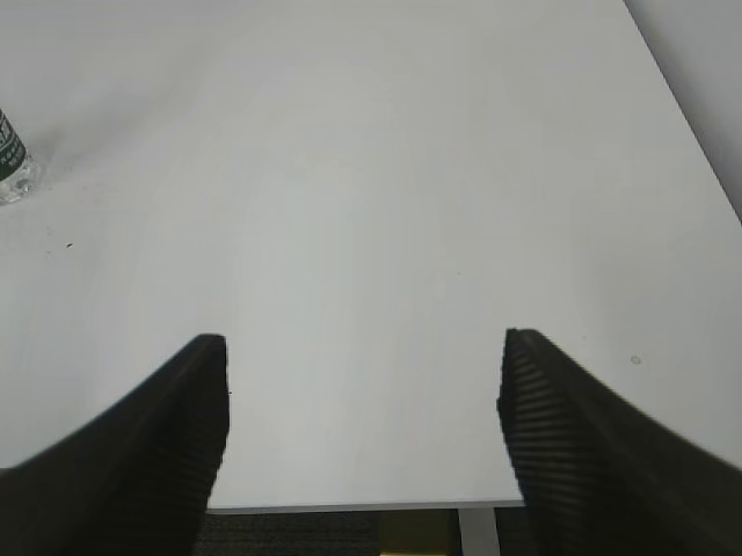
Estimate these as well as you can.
<question>In 3D, how far are the fingertips from the bottle? Measure in centimetres.</question>
<answer>About 40.7 cm from the bottle.</answer>
